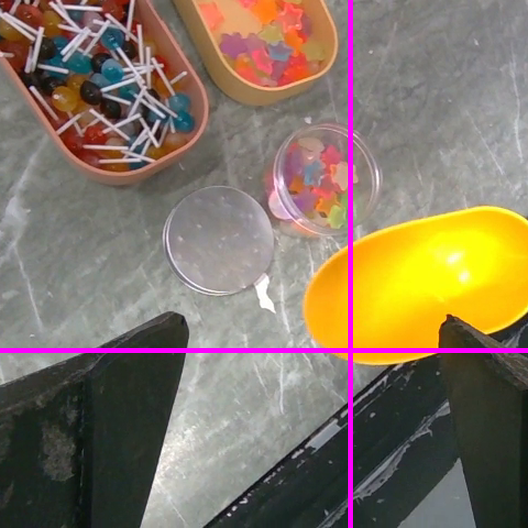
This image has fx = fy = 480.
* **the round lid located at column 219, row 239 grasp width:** 8 centimetres
